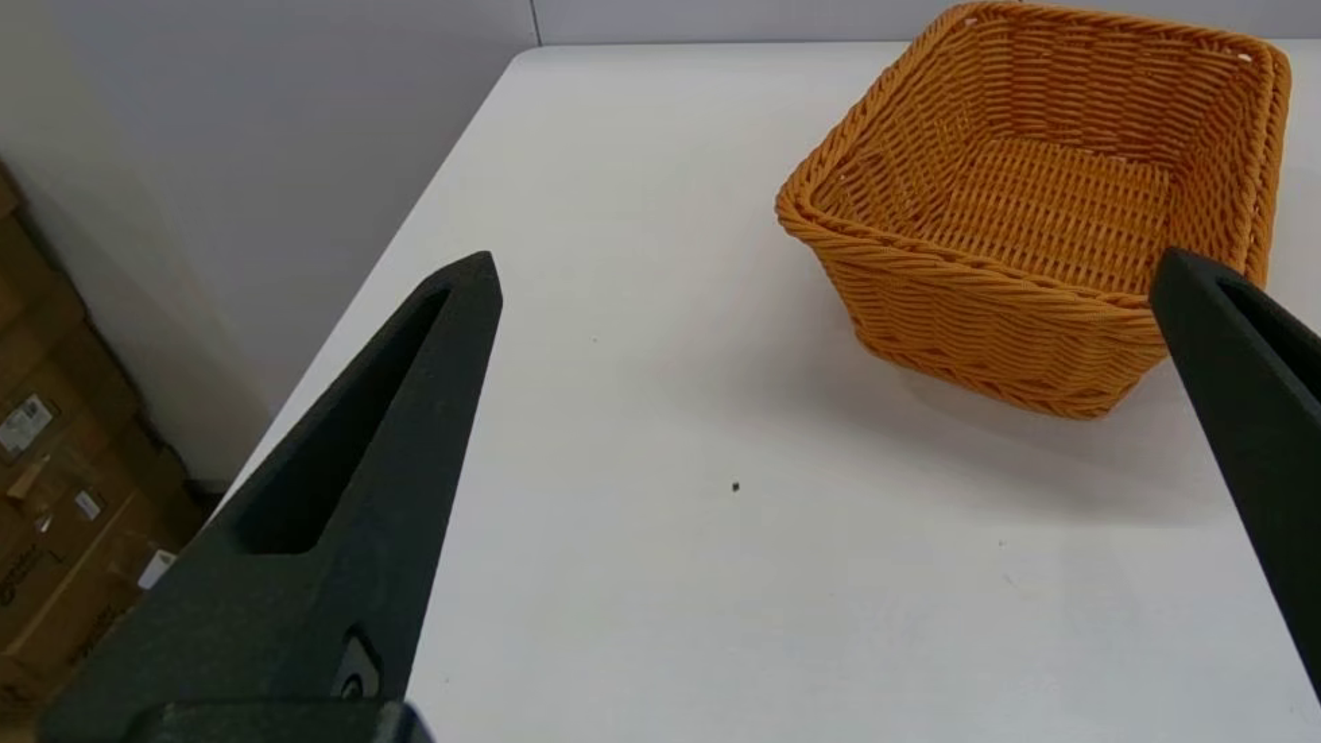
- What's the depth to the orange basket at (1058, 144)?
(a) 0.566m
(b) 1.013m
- (a) 0.566m
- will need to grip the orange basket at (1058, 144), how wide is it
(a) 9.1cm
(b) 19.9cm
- (b) 19.9cm
